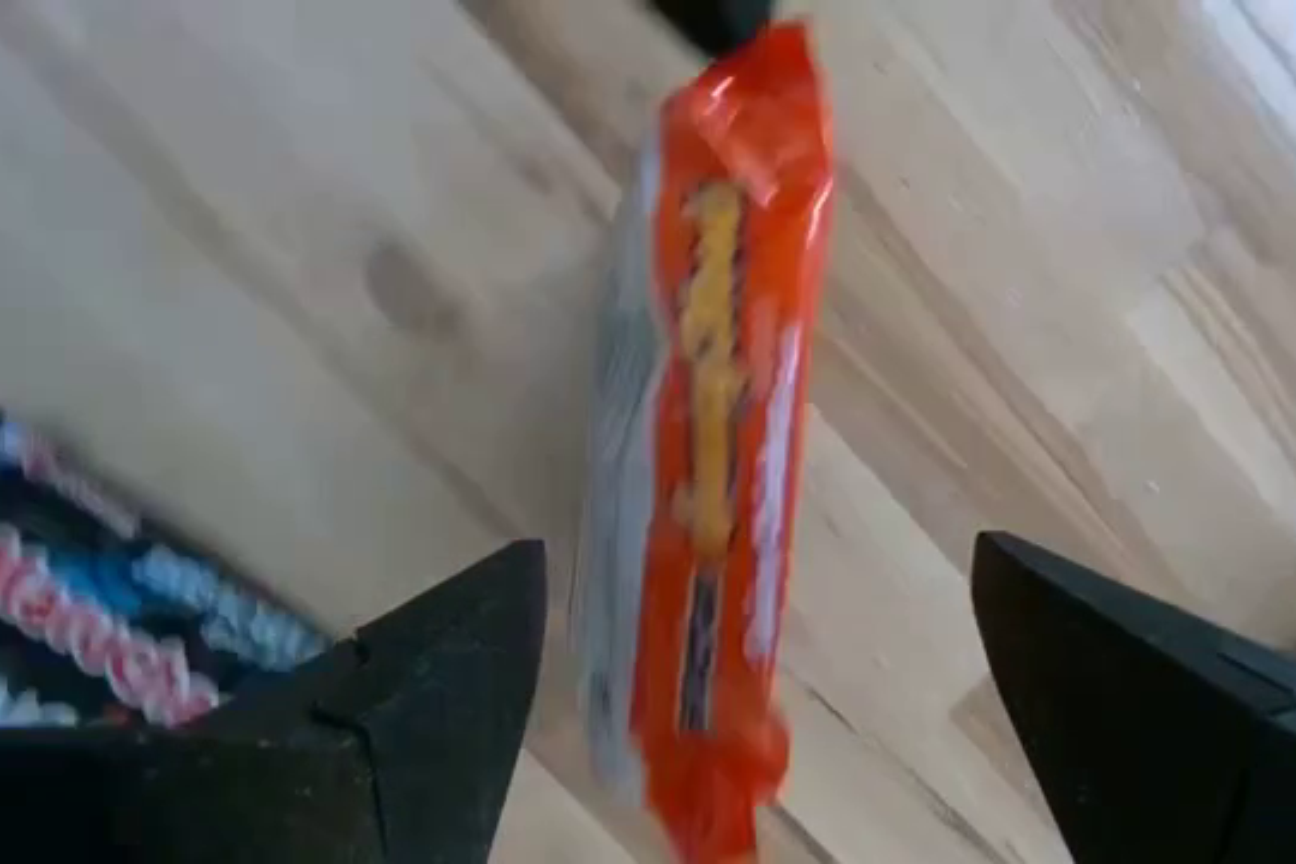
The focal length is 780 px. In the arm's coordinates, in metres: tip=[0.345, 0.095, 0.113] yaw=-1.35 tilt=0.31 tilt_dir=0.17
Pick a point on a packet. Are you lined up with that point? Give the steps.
Packet: at (716, 411)
Going straight down, the gripper lands at: (757, 543)
Error right in the image ≈ -0.006 m
Error up in the image ≈ 0.022 m
Image right, in the arm's axes = (cos(yaw), sin(yaw)) = (cos(-1.35), sin(-1.35)) = (0.219, -0.976)
Image up, in the arm's axes = (-sin(yaw), cos(yaw)) = (0.976, 0.219)
Move = error right × image right + error up × image up = -0.006 × (0.219, -0.976) + 0.022 × (0.976, 0.219) = (0.020, 0.011) m
New position = tip + move = (0.345, 0.095) + (0.020, 0.011) = (0.365, 0.106) m
Distance to move = √(0.020² + 0.011²) = 0.023 m
Lined up (within 0.02 m)? 0.023 ≥ 0.02, so no
